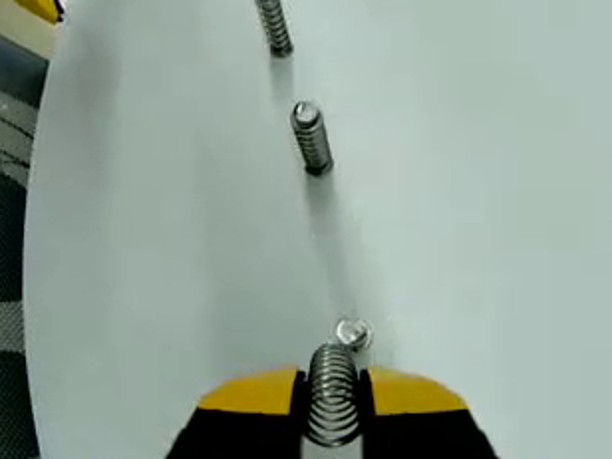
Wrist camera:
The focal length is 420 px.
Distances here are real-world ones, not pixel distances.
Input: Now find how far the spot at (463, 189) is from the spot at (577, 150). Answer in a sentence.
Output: It's about 8 cm.
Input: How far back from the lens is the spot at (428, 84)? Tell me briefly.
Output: Around 25 cm.
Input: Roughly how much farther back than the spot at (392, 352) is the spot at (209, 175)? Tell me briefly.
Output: Around 4 cm deeper.
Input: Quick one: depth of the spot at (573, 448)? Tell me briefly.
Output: 17 cm, roughly.
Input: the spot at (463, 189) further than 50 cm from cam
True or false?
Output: False.
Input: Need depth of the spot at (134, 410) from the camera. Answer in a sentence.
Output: It's roughly 21 cm from the lens.
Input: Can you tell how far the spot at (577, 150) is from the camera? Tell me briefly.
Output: About 22 cm from the camera.
